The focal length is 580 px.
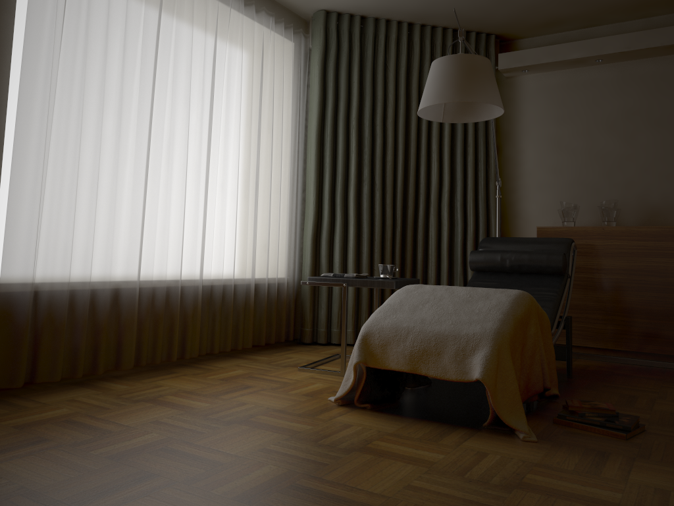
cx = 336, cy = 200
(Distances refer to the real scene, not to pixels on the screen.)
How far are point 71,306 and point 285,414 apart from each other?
1.17 meters

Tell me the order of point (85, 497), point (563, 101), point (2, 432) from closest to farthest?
point (85, 497)
point (2, 432)
point (563, 101)

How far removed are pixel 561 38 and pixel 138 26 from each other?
129 inches

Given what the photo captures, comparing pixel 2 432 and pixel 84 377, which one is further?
pixel 84 377

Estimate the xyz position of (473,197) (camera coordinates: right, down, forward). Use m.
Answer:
(1.06, -0.03, 4.52)

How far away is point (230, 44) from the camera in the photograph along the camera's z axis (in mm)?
3667

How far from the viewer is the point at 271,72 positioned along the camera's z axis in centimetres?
403

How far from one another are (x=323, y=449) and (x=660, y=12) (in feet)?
13.1

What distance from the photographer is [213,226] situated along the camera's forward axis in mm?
3508

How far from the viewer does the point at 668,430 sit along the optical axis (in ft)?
7.44

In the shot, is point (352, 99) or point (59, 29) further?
point (352, 99)

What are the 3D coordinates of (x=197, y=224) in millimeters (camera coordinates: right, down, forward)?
(-805, 137, 3361)

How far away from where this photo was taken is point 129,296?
2949mm

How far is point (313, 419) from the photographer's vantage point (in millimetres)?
2271

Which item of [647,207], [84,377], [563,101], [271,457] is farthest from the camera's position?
[563,101]

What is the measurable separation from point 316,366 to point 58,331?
1408 mm

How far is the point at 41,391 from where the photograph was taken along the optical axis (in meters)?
2.59

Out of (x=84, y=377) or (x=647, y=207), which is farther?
(x=647, y=207)

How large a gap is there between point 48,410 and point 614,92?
419 cm

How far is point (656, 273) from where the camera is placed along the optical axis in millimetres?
3746

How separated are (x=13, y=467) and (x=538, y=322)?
2.06 metres

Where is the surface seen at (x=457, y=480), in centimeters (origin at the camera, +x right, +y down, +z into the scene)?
(35, 81, 168)

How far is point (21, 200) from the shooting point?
99.3 inches
